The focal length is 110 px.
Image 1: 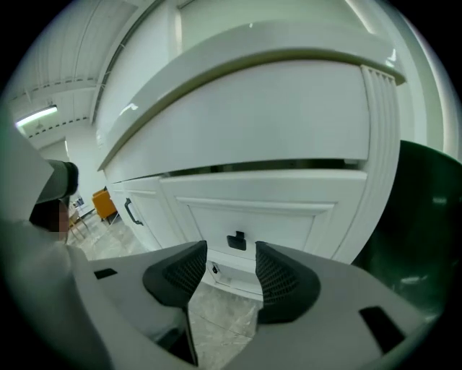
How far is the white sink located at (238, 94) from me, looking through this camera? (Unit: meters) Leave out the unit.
0.077
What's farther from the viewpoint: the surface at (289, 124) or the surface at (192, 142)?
surface at (192, 142)
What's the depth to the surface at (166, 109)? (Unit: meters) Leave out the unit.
0.106
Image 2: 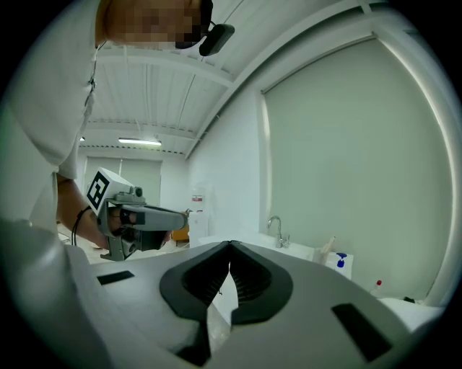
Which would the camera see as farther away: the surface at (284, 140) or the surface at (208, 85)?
surface at (208, 85)
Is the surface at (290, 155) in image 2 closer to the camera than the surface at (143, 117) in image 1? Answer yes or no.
no
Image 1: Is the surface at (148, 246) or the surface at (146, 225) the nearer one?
surface at (146, 225)
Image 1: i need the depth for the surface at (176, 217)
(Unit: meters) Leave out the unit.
0.209
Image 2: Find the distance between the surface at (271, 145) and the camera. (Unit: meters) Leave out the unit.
1.159
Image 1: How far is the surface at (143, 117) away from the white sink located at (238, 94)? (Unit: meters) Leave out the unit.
0.142
